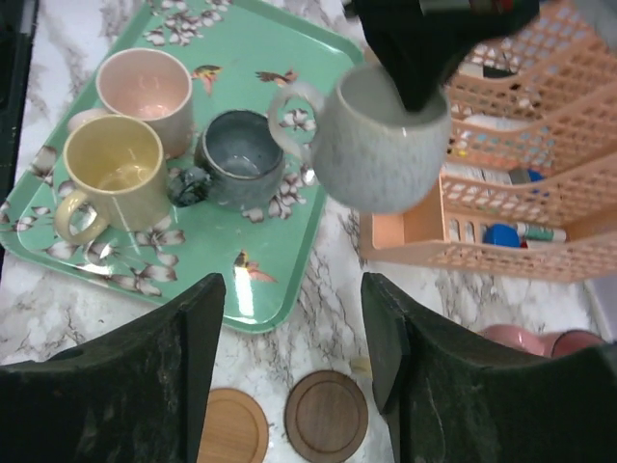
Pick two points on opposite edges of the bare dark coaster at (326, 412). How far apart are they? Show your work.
Actual size ≈ 8.9 cm
Opposite edges: (284, 416), (367, 416)
Size in pixels = 367 − 284 = 83 px
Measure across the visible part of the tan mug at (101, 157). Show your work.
Actual size ≈ 10.8 cm
Opposite edges: (93, 118), (117, 228)
Size in pixels = √((117 − 93)² + (228 − 118)²) = 113 px
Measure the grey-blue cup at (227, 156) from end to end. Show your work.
Actual size ≈ 9.7 cm
Opposite edges: (224, 206), (231, 111)
Size in pixels = √((231 − 224)² + (206 − 111)²) = 95 px
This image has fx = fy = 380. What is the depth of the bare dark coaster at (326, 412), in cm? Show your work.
Depth = focal length × actual size / size in pixels = 380 × 8.9 / 83 = 40.7 cm
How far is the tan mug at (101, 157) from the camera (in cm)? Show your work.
Depth = focal length × actual size / size in pixels = 380 × 10.8 / 113 = 36.3 cm
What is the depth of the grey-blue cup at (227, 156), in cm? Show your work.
Depth = focal length × actual size / size in pixels = 380 × 9.7 / 95 = 38.8 cm
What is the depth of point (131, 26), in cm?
48.0
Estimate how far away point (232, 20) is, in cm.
53.8
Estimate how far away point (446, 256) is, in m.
0.448
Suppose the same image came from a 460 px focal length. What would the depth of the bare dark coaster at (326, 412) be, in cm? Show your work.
Depth = focal length × actual size / size in pixels = 460 × 8.9 / 83 = 49.3 cm
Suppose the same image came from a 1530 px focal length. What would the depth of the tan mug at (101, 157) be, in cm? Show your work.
Depth = focal length × actual size / size in pixels = 1530 × 10.8 / 113 = 146.2 cm
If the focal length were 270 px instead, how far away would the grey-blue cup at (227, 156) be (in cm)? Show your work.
Depth = focal length × actual size / size in pixels = 270 × 9.7 / 95 = 27.6 cm
